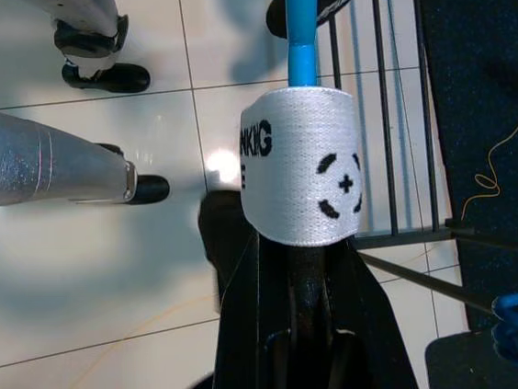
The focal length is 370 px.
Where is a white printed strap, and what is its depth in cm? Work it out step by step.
Position in the image: (302, 195)
Edge pixels: (297, 87), (303, 245)
Span in the image = sqrt((303 - 297)^2 + (245 - 87)^2) = 158 px
Actual span ≈ 3.2 cm
Distance from the camera = focal length * actual span / span in the image = 370 * 3.2 / 158 = 7.5 cm
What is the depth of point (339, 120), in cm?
7.6
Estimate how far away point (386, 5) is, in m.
0.83
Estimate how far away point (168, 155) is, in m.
0.71
